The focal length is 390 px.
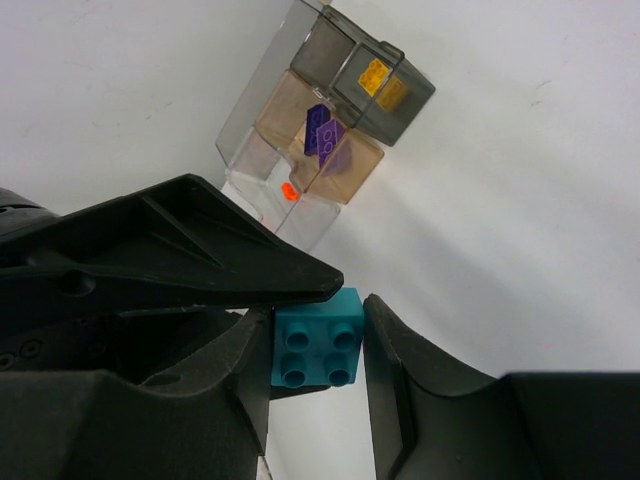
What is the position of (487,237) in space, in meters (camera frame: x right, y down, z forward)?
(0.135, -0.004, 0.325)

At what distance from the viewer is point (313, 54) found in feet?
1.540

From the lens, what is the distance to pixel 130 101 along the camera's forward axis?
59.1 centimetres

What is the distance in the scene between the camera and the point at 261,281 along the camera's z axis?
0.129m

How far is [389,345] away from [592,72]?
0.312 meters

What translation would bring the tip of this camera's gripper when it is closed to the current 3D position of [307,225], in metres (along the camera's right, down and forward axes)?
(-0.018, -0.043, 0.294)

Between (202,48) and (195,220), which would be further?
(202,48)

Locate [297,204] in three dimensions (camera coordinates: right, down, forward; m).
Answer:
(-0.028, -0.040, 0.409)

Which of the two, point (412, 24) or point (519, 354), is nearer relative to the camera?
point (519, 354)

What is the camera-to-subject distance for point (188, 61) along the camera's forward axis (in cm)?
59.0

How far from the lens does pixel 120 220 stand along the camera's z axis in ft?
0.467

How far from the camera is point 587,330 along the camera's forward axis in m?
0.264

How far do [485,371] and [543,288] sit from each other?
3.07 inches

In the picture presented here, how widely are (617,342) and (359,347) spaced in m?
0.213

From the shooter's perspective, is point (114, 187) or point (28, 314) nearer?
point (28, 314)

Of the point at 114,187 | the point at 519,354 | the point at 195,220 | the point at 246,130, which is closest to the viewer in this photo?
the point at 195,220

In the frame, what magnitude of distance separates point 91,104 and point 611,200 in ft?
2.110

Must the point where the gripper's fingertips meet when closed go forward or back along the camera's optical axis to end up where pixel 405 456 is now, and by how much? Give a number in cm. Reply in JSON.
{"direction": "back", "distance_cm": 7.7}

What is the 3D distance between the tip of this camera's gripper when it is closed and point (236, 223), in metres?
0.046

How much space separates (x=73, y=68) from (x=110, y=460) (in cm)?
64.6

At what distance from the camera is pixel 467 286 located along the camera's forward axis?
33.0 centimetres

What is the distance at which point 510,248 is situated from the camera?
31.0cm

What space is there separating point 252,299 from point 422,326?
0.843 feet

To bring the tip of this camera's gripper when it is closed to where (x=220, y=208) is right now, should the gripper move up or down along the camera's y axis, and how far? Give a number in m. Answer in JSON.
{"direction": "up", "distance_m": 0.037}

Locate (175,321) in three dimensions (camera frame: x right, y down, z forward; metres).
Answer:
(-0.069, 0.036, 0.180)

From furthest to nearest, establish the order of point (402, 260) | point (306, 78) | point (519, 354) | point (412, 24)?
1. point (306, 78)
2. point (412, 24)
3. point (402, 260)
4. point (519, 354)

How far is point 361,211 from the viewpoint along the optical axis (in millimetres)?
430
